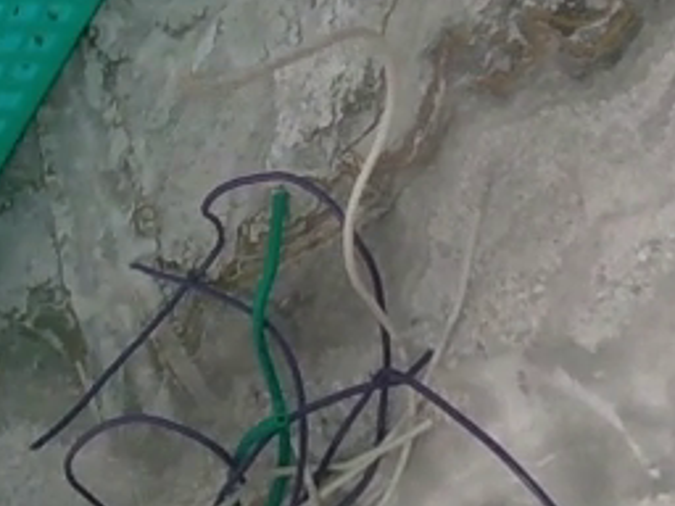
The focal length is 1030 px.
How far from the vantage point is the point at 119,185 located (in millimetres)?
301

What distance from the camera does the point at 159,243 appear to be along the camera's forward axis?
29.2 centimetres

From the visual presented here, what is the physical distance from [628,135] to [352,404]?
94 mm

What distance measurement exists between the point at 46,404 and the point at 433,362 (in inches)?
5.50

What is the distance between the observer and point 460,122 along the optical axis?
236 mm

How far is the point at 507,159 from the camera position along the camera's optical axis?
229 mm

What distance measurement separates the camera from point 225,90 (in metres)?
0.277

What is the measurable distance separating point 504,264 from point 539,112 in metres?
0.035

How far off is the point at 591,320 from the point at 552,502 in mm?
39

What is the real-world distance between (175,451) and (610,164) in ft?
0.483

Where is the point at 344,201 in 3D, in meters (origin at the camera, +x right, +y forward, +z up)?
(0.002, 0.255, 0.013)

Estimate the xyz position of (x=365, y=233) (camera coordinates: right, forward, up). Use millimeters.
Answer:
(7, 252, 5)

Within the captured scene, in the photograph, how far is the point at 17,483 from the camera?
33.2cm

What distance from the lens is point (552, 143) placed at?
22.3cm

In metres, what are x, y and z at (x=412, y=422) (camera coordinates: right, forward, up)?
(0.018, 0.245, -0.040)

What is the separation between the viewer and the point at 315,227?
0.261 m

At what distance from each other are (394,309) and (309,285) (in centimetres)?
2.6

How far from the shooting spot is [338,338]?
0.257m
